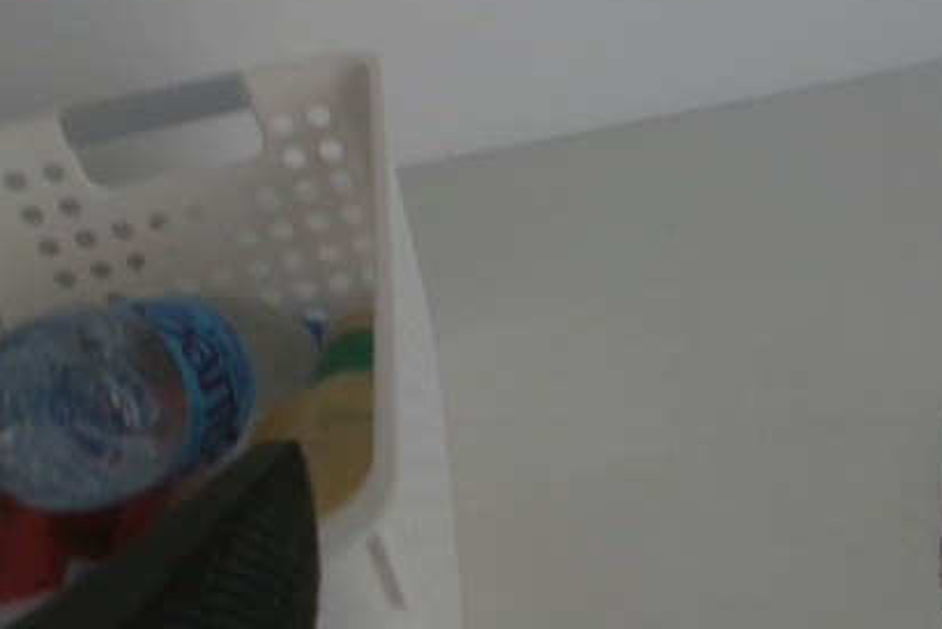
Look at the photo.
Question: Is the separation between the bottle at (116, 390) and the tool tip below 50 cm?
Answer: yes

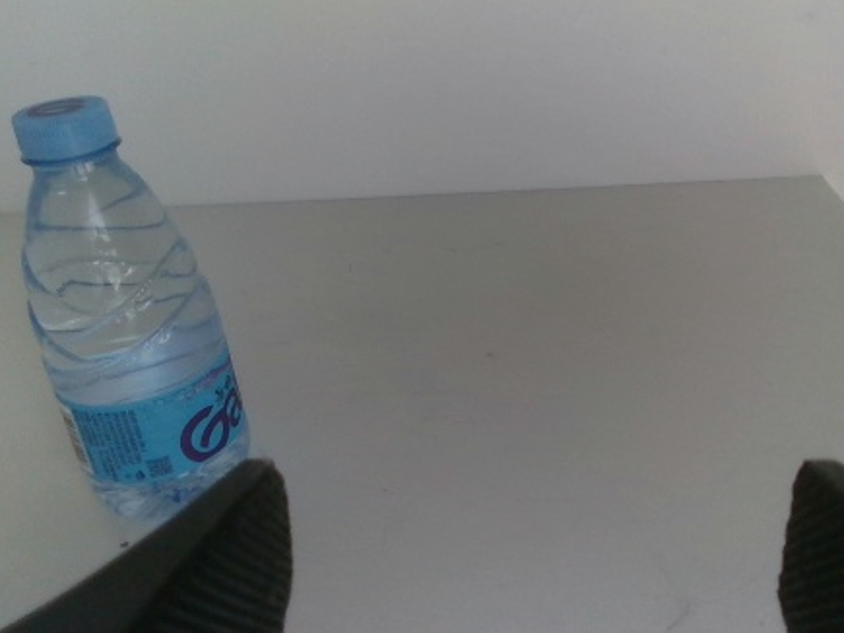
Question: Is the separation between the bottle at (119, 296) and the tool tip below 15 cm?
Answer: no

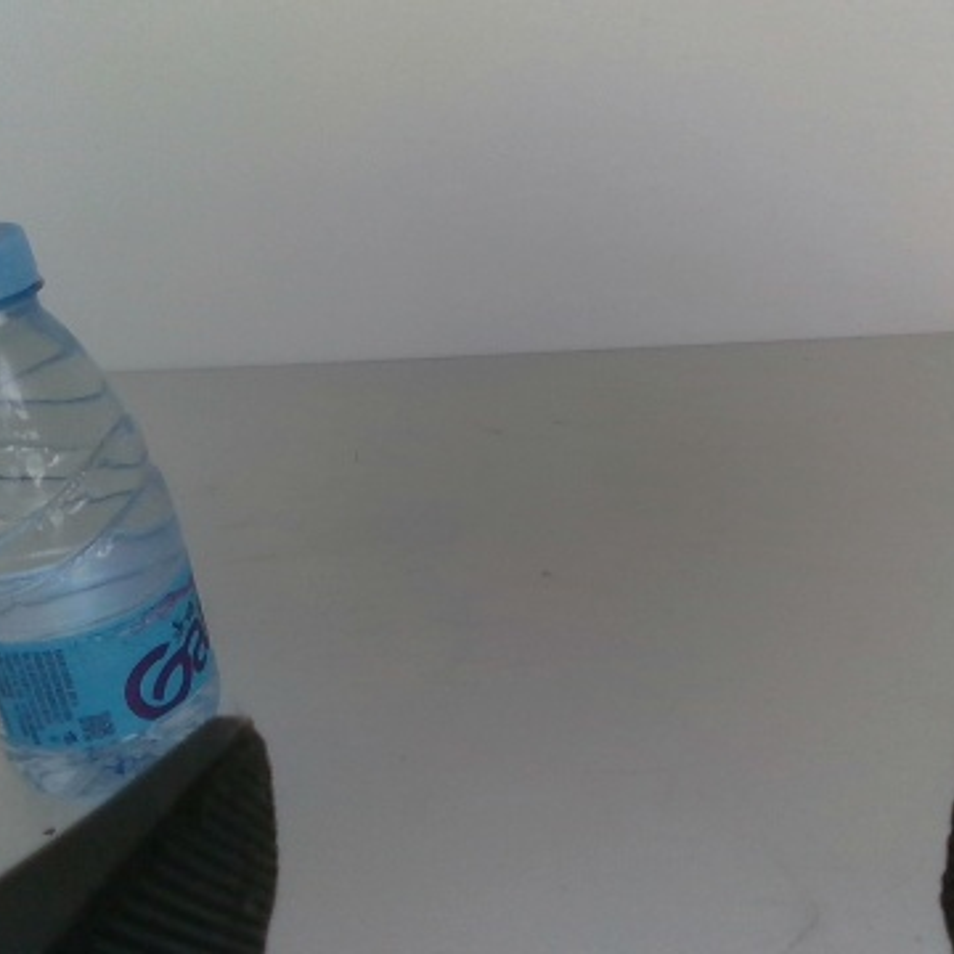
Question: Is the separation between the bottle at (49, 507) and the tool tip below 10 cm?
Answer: no

